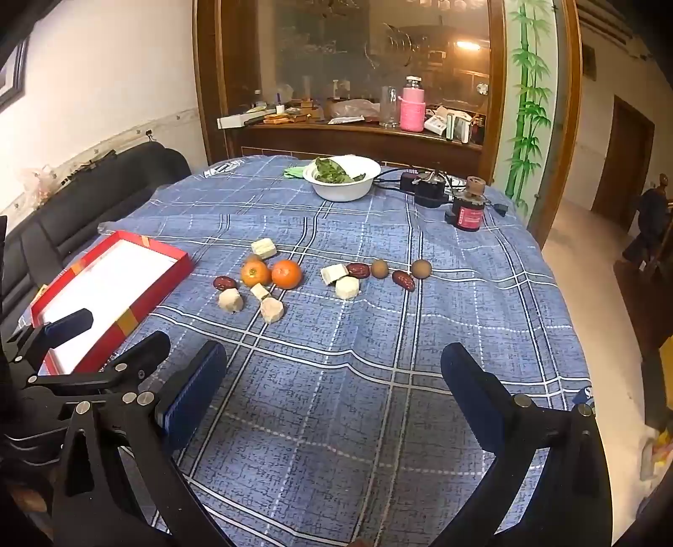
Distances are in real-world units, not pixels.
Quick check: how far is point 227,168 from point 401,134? 0.539 m
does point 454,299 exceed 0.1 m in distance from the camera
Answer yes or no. yes
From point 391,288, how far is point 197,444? 0.259 m
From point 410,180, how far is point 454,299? 0.316 m
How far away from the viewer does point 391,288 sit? 0.299 m
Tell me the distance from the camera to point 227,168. 0.677 m
